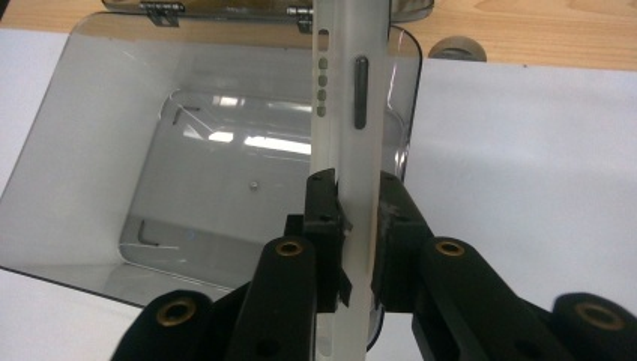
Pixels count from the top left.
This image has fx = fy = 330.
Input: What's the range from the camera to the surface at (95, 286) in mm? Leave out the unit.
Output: 187
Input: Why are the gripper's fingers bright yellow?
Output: They're black, not yellow.
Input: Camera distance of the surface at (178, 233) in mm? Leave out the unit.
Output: 273
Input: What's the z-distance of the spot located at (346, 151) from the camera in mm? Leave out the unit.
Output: 79
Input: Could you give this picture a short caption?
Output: Gripper holding a slim white device over a bin
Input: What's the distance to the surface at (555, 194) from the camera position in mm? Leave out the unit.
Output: 230
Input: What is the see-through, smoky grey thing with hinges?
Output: A clear plastic box with a lid
